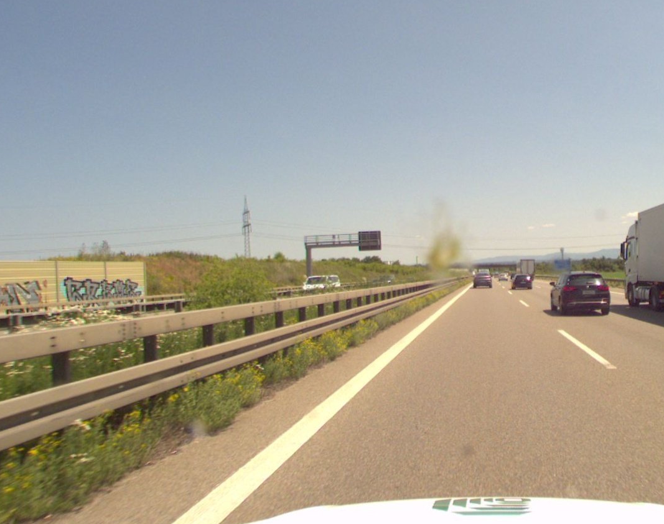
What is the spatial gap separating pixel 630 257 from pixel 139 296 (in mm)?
39957

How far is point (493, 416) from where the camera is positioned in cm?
624

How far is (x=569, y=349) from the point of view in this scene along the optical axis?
11.5 meters

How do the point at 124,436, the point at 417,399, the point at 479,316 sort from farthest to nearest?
1. the point at 479,316
2. the point at 417,399
3. the point at 124,436

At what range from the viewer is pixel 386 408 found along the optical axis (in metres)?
7.08

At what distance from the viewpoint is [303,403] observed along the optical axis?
7.63 metres

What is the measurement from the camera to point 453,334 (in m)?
15.4

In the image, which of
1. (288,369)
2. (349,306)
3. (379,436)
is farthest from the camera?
(349,306)

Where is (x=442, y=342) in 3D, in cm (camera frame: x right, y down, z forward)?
(260, 185, 1376)

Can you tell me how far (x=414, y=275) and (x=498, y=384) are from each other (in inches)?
1297

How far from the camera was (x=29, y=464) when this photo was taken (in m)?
4.38

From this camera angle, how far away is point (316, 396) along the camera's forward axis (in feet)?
26.3

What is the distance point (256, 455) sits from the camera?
5525mm

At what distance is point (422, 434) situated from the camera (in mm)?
5955

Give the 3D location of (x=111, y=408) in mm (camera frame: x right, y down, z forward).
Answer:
(-1736, 1206, 5574)

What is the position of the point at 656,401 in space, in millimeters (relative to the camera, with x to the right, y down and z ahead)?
(3853, 1648, 6490)

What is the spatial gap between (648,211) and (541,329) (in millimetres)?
9818

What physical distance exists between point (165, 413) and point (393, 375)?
3.99 m

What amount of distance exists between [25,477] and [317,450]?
2.10m

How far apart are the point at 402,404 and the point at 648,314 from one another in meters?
17.3

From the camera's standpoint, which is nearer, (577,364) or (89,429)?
(89,429)

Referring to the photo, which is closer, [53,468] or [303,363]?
[53,468]

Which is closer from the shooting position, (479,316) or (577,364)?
(577,364)
